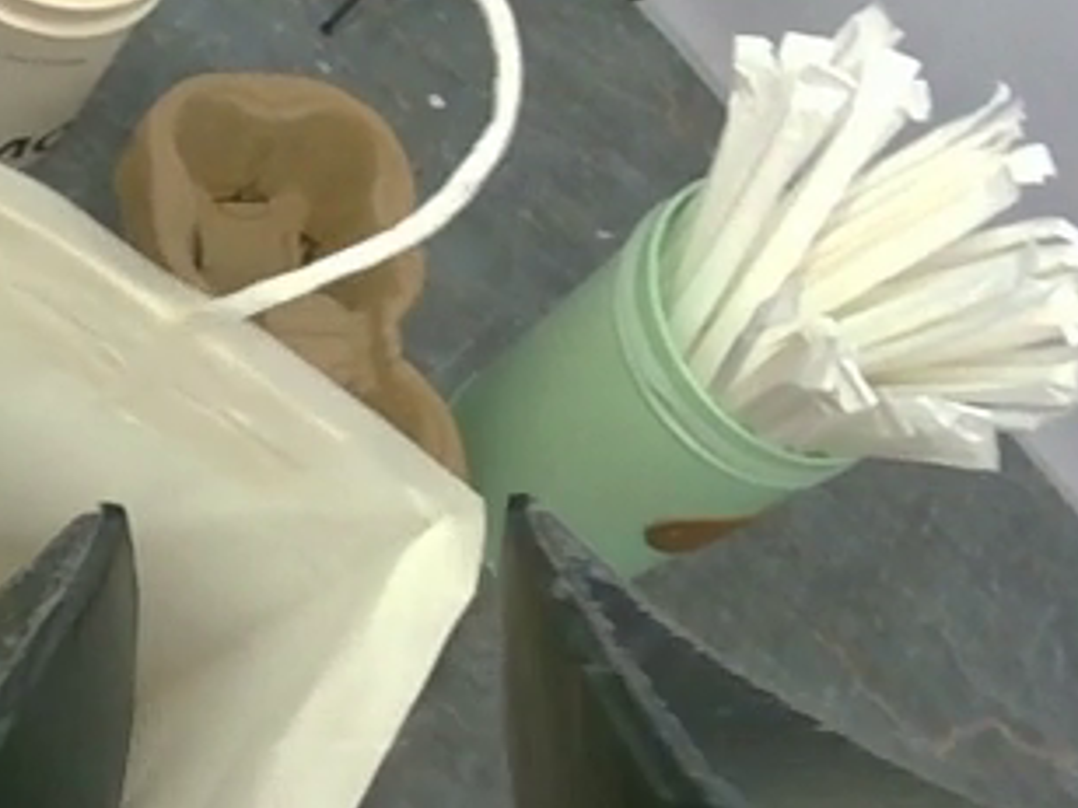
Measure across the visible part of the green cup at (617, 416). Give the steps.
Actual span ≈ 9.7 cm
Edge pixels: (558, 308), (690, 547)
Span in the image = sqrt((690 - 558)^2 + (547 - 308)^2) = 273 px
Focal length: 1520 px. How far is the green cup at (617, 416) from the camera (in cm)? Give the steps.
Distance from the camera = focal length * actual span / span in the image = 1520 * 9.7 / 273 = 54.0 cm
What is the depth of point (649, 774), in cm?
8.5
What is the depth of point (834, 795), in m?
0.08
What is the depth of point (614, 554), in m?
0.56
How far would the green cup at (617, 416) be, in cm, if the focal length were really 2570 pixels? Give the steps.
Distance from the camera = focal length * actual span / span in the image = 2570 * 9.7 / 273 = 91.3 cm
